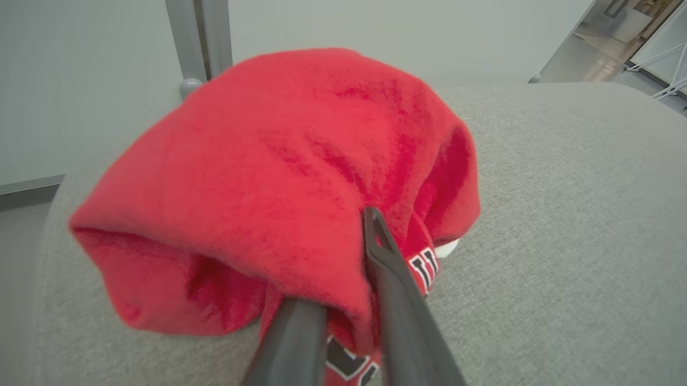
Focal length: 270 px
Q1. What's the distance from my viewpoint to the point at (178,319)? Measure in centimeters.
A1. 9.7 centimeters

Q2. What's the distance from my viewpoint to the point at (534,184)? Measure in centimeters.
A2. 20.3 centimeters

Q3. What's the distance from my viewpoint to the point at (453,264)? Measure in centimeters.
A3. 14.5 centimeters

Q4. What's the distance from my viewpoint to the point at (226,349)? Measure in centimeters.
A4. 10.9 centimeters

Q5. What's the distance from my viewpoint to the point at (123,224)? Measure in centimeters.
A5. 7.8 centimeters

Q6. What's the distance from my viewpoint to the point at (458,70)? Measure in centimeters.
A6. 67.8 centimeters

